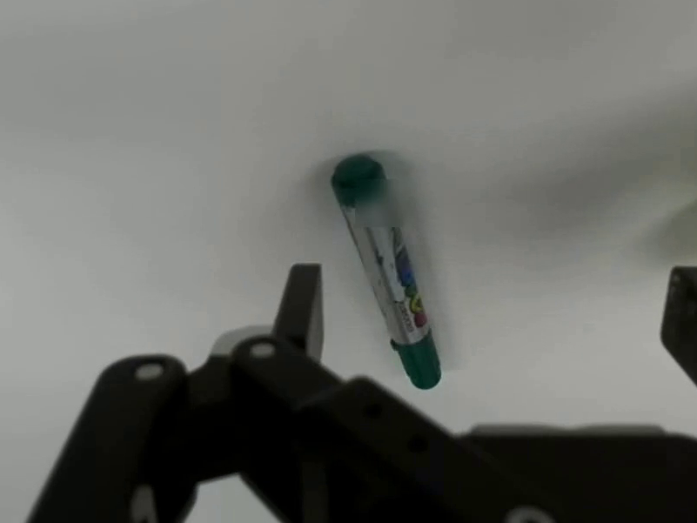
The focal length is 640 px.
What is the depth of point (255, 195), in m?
0.247
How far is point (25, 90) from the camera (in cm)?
22.5
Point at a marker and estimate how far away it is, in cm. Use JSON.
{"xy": [390, 280], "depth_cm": 24.9}
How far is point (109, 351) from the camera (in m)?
0.299
